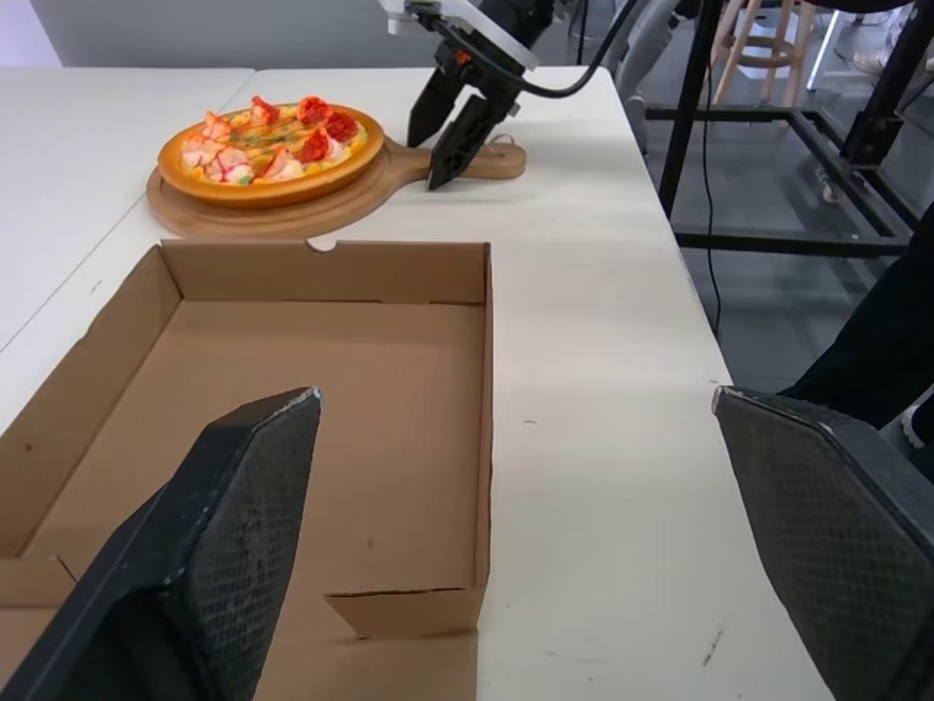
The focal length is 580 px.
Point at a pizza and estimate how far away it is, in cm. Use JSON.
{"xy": [264, 145], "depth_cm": 45.9}
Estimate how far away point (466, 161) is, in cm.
43.8
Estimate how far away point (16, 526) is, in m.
0.234
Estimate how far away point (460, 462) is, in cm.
26.2
